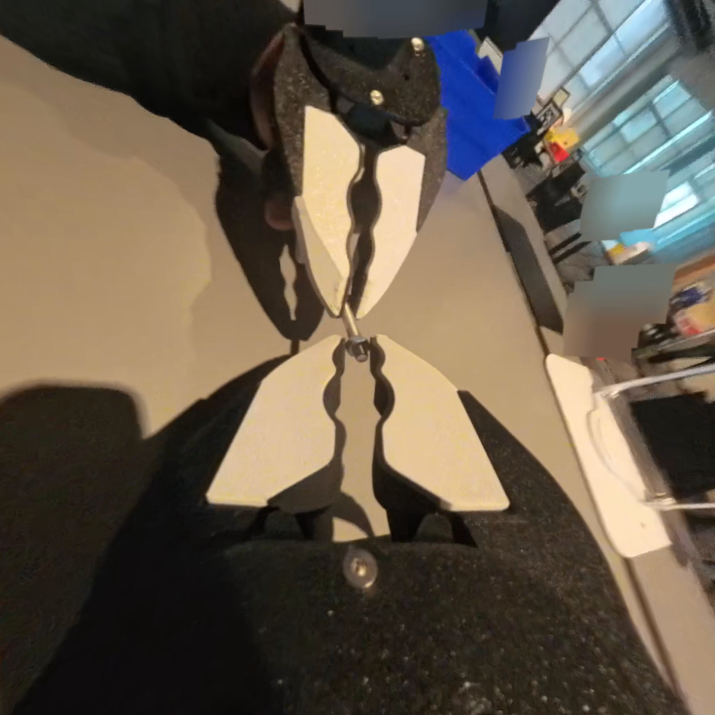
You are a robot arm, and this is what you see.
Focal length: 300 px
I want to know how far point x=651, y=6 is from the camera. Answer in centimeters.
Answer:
458.8
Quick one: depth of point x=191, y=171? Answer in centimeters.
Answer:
20.4
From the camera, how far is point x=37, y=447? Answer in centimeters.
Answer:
11.3
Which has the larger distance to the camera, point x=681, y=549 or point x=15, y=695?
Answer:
point x=681, y=549
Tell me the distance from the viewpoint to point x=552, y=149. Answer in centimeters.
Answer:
427.9
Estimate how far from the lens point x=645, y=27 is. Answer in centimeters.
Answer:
470.7
